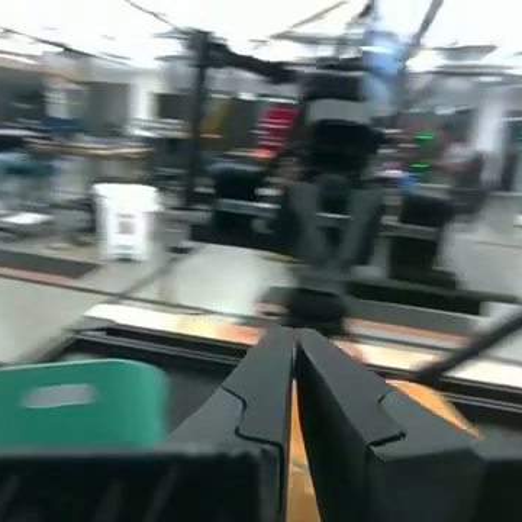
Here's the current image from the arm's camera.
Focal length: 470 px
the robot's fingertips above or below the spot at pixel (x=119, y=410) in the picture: above
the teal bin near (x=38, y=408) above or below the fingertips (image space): below
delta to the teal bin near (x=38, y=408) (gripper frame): 20.7 cm to the left / 21.6 cm down / 26.4 cm forward
